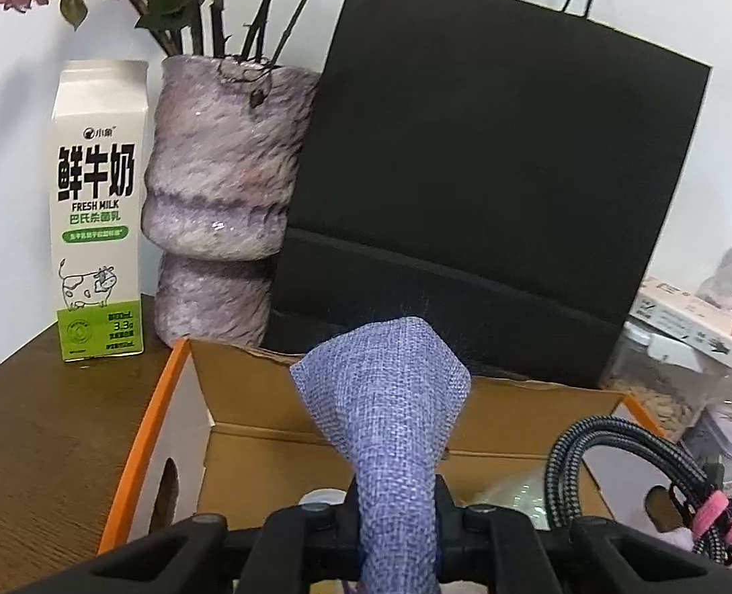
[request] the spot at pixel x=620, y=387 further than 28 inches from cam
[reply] No.
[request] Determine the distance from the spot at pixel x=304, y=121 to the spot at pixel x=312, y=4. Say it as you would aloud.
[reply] Six inches.
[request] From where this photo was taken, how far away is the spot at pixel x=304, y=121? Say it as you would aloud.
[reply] Thirteen inches.
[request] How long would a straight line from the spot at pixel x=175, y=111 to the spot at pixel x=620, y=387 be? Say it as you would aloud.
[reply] Sixteen inches.
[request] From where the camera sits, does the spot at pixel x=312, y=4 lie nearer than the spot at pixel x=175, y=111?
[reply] No.
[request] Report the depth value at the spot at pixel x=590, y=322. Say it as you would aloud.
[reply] Thirteen inches.
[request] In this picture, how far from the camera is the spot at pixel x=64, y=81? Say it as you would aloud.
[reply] Twelve inches.
